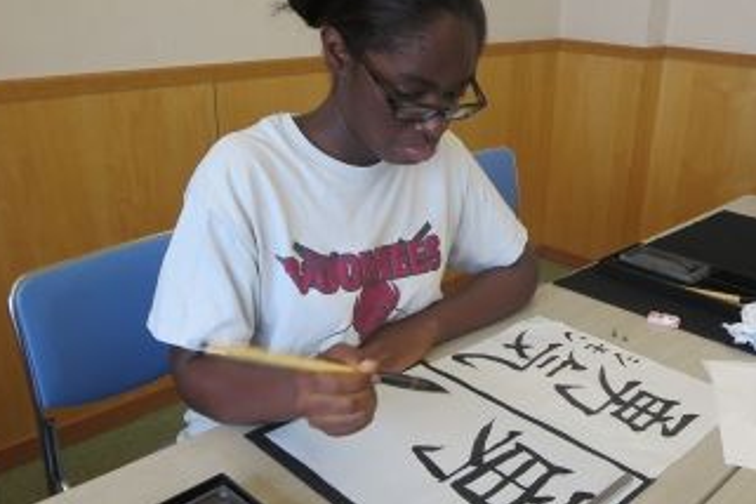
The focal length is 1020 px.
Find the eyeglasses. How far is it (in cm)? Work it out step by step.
Position in the image: (420, 109)
Edge pixels: (368, 76), (481, 109)
Size in the image = sqrt((481 - 368)^2 + (109 - 76)^2) = 118 px
True size: about 11.5 cm
Distance = focal length * true size / size in the image = 1020 * 11.5 / 118 = 99.4 cm
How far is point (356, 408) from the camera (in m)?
0.901
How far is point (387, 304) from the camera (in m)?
1.151
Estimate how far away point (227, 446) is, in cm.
95.7
